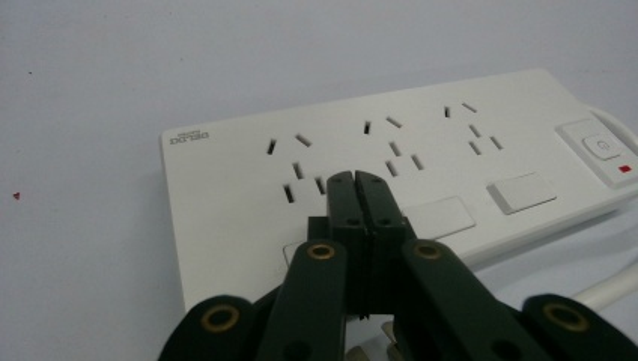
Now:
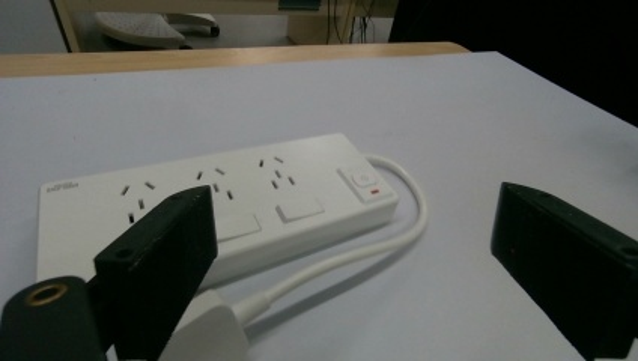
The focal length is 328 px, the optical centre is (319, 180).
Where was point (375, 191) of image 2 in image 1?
[625, 169]
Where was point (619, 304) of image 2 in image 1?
on the gripper
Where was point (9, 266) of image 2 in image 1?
[134, 243]
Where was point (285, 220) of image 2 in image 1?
[508, 210]
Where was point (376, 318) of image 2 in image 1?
out of view
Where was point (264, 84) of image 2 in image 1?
out of view
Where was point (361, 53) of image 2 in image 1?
out of view
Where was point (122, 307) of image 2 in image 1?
on the gripper
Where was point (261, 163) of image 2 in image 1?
[446, 111]
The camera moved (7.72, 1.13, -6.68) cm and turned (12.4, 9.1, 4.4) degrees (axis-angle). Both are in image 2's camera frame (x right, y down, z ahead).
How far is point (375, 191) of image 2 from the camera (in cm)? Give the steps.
Same point in image 1: (625, 169)
Lens distortion: small
Corrected for the turn = (625, 169) rotated by (-12.4, -9.1, -4.4) degrees = (543, 219)
Disparity in x = 543 − 375 = 168 px
Pixels from centre = 543 − 319 = 224 px
Depth = (focal length × move right − pixels from centre × move ahead) ÷ disparity = (328 × 7.72 − 224 × (-6.68)) ÷ 168 = (2532.16 − (-1496.32)) ÷ 168 = 4028.48 ÷ 168 = 24.0 cm
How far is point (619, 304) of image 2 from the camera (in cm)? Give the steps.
Same point in image 1: it moves with the camera, so can't triangulate
Estimated depth ≈ 6.1 cm
